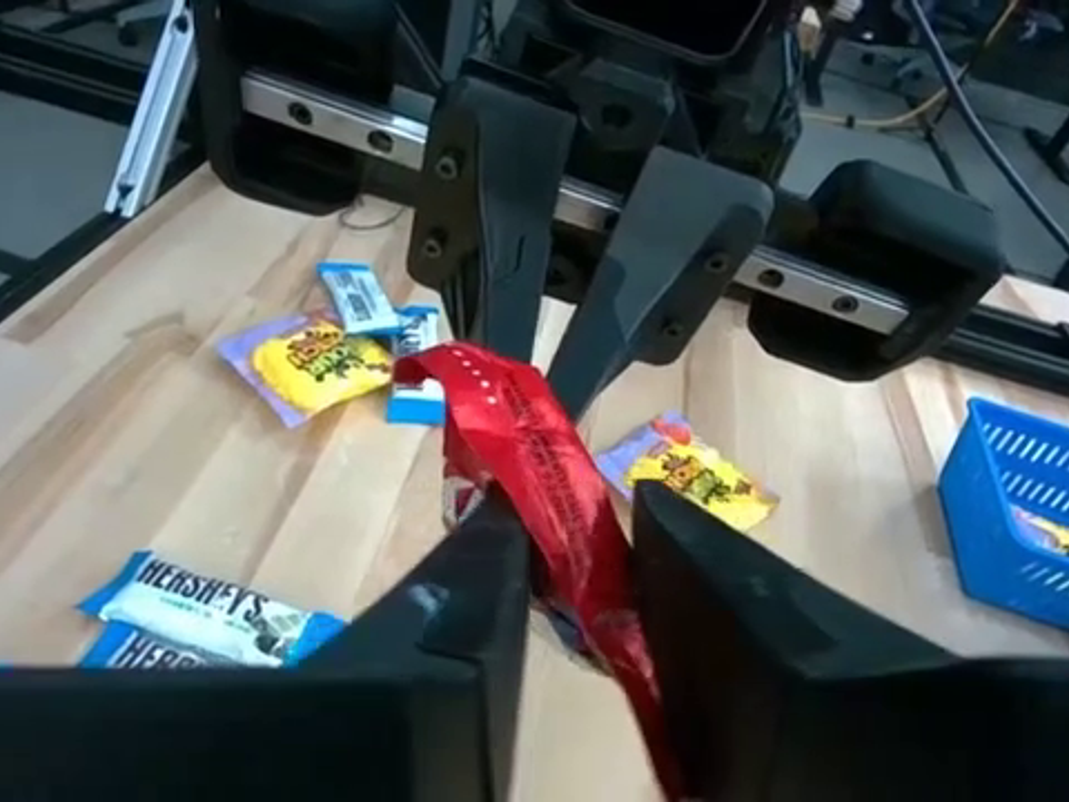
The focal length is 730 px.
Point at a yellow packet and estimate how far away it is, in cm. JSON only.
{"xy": [660, 455], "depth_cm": 39.7}
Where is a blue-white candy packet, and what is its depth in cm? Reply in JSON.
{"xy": [190, 609], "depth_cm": 27.7}
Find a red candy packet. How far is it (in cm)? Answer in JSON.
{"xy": [513, 437], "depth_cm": 10.0}
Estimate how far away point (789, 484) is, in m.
0.416
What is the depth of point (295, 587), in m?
0.306
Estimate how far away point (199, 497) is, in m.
0.328
